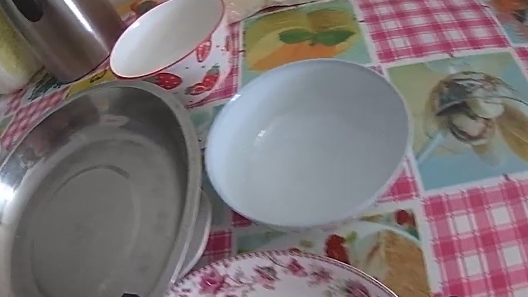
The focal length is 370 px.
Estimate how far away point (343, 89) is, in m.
0.217
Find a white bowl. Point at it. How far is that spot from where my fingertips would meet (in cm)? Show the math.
Where the fingertips would meet: at (290, 294), depth: about 12.9 cm
White bowl: at (308, 146), depth: about 22.2 cm
Forward = object depth - fingertip depth = 22.2 - 12.9 = 9.3 cm
Right of the fingertips: about 1.2 cm
Down from the fingertips: about -6.5 cm
Total distance = sqrt(forward^2 + right^2 + down^2) = sqrt(9.3^2 + 1.2^2 + (-6.5)^2) = 11.4 cm
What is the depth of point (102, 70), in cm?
39.7
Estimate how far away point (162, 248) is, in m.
0.214
